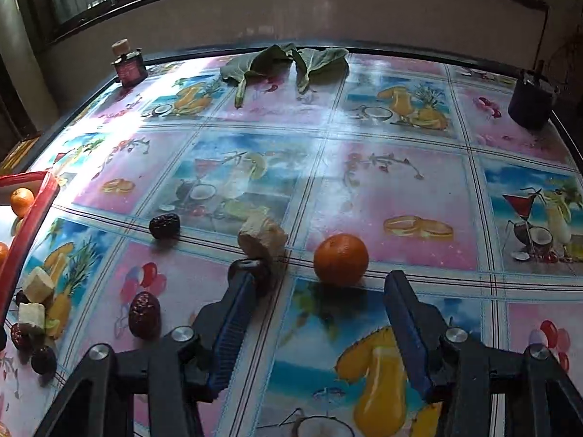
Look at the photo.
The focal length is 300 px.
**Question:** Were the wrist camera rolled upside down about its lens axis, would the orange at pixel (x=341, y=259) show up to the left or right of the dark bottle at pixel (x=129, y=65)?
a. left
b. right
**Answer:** a

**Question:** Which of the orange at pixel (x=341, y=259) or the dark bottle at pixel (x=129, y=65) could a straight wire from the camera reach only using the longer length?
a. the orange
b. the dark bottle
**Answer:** b

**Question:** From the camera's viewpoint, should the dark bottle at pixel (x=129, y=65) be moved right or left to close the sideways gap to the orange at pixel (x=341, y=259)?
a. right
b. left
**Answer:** a

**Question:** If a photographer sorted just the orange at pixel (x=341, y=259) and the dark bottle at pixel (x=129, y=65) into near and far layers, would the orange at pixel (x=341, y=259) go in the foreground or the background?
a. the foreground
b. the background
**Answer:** a

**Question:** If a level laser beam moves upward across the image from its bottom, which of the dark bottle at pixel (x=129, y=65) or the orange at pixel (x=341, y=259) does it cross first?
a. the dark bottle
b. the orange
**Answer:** b

